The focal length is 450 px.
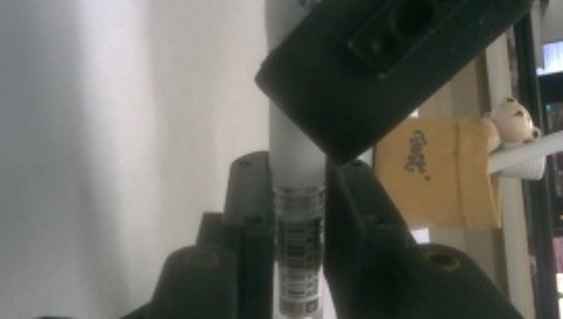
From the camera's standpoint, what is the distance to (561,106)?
1.582 metres

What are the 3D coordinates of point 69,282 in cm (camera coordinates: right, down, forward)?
(-5.0, 2.9, 10.4)

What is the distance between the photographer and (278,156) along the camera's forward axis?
0.273ft

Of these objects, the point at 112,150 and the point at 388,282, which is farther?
the point at 112,150

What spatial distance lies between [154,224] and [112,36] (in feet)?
0.180

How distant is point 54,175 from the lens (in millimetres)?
102

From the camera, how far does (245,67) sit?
184 millimetres

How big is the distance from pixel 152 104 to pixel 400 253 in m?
0.089

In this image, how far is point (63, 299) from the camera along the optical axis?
0.333 ft

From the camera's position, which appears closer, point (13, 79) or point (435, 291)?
point (435, 291)

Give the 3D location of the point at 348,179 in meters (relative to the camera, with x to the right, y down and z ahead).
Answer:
(0.013, 0.004, 0.090)

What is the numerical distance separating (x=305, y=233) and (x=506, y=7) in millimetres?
50

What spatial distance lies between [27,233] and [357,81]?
0.257 feet

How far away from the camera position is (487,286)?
6.6cm

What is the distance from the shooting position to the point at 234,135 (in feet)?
0.570

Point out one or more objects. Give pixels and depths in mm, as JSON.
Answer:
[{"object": "pen", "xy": [294, 251], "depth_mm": 88}]

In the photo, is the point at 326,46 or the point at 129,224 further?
the point at 129,224

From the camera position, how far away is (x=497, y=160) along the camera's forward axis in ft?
1.030
